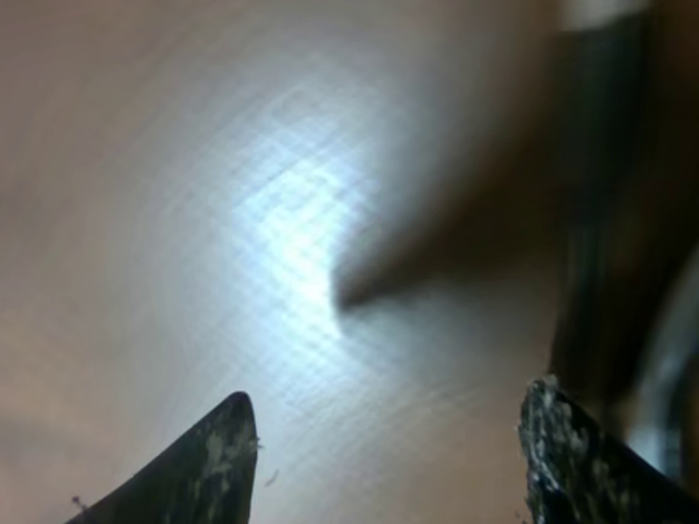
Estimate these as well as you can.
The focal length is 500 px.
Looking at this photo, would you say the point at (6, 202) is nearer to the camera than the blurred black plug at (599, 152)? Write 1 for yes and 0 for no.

0

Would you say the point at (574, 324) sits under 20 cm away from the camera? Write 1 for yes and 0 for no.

1

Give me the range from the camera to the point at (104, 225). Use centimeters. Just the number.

12.5

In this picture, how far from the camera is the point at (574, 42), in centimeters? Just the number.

7.4

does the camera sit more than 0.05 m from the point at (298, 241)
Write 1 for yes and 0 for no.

1

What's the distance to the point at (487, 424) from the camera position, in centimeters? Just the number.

11.1

